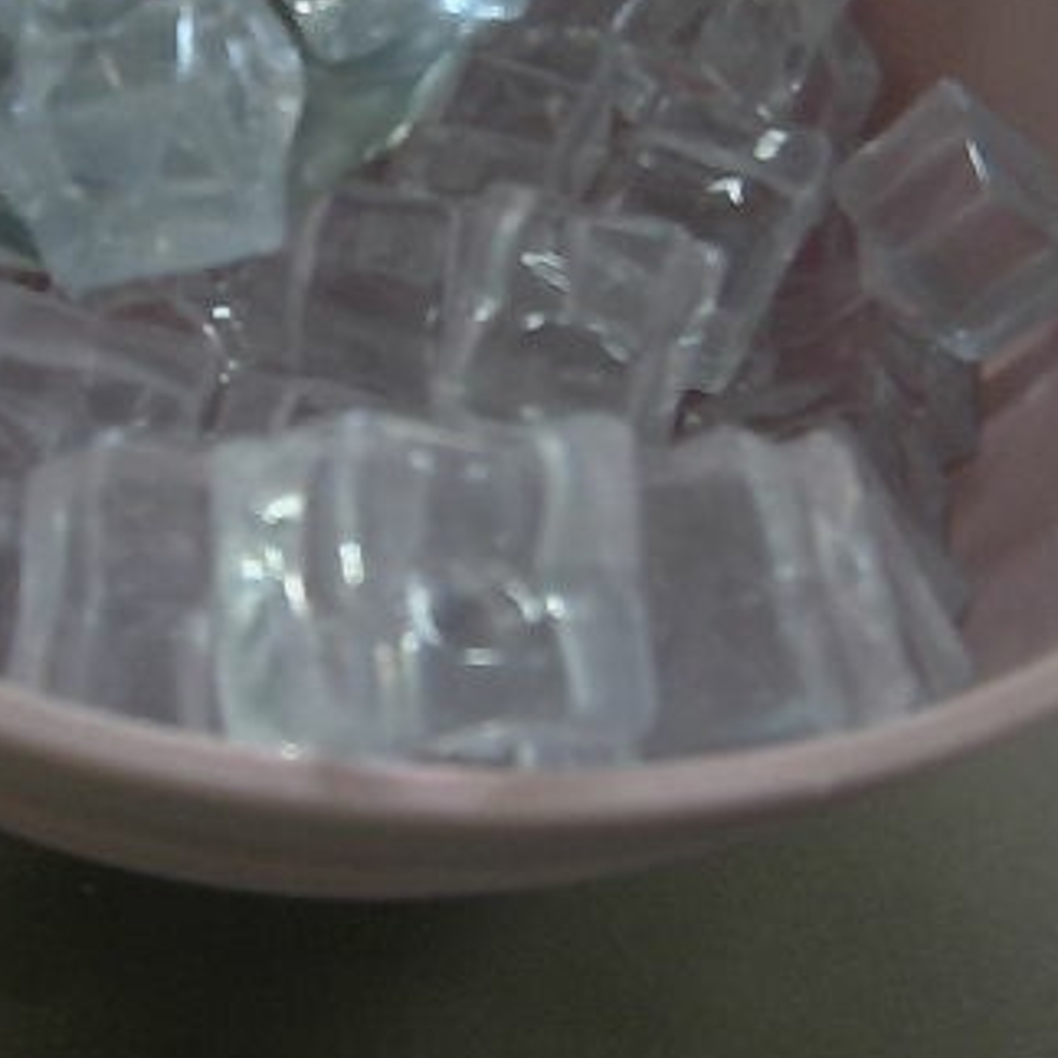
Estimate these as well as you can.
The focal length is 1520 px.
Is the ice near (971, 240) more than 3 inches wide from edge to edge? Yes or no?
No

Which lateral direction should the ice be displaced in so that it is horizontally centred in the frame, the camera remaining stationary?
Left

